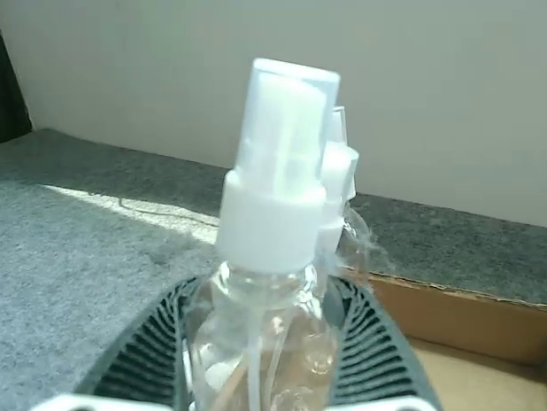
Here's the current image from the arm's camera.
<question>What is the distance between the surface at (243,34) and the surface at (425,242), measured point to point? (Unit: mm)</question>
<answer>In the real scene, the surface at (243,34) and the surface at (425,242) are separated by 263 mm, point to point.</answer>
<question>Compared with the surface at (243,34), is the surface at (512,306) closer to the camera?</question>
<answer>Yep.</answer>
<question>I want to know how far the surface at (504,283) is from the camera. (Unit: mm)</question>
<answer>The camera is separated from the surface at (504,283) by 284 mm.</answer>
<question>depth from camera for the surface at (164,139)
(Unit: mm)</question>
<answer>From the lens, the surface at (164,139) is about 520 mm away.</answer>
